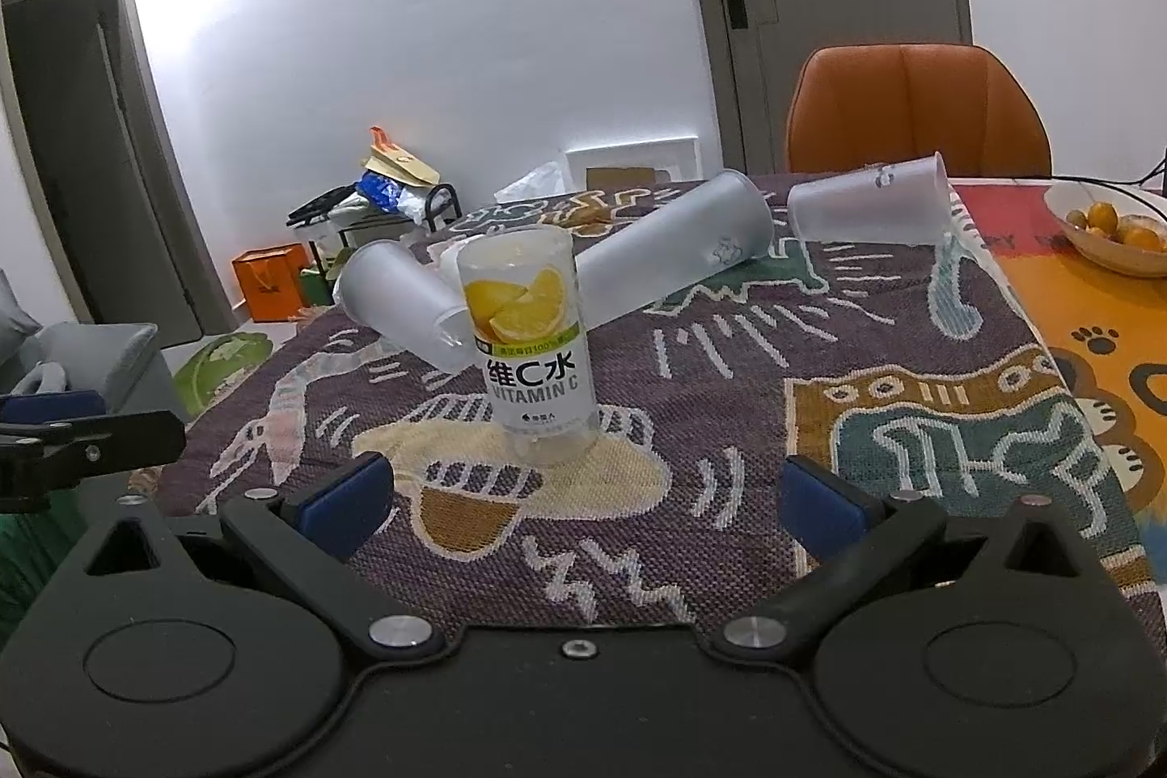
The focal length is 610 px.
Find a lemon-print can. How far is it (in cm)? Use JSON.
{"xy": [519, 277], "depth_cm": 28.7}
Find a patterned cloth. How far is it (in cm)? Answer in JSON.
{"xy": [892, 365], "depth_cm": 34.4}
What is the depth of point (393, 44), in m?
1.97
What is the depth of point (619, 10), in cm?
173.2
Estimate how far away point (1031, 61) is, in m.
1.07
